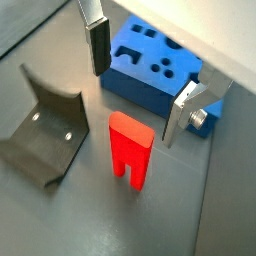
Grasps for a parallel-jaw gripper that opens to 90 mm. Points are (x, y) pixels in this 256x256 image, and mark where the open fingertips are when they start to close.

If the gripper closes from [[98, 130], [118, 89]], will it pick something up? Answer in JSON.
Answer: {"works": false, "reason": "misses"}

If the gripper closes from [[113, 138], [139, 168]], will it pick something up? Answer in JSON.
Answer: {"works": false, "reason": "too_narrow"}

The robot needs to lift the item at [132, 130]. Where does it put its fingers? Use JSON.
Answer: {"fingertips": [[105, 128], [155, 170]]}

